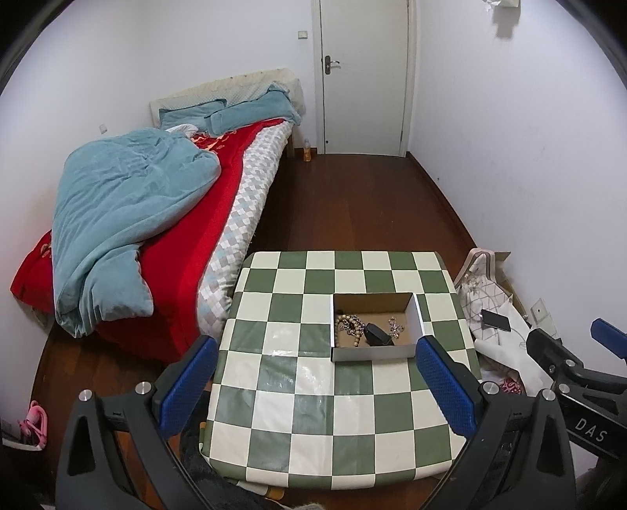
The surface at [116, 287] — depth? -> 1.4 feet.
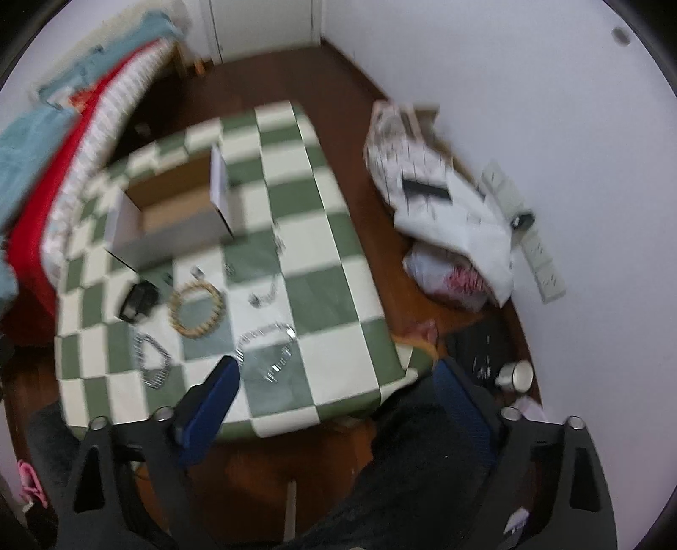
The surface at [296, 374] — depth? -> 0.9 feet.
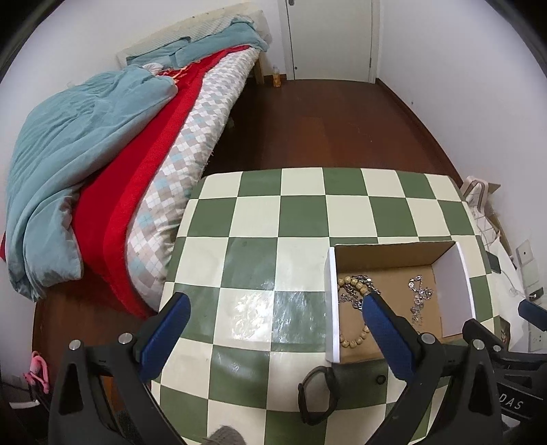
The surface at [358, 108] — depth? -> 4.3 feet.
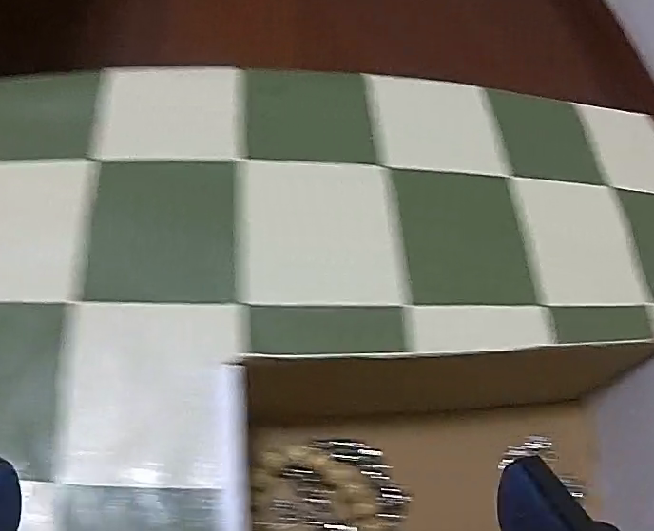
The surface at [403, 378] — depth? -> 0.6 feet.
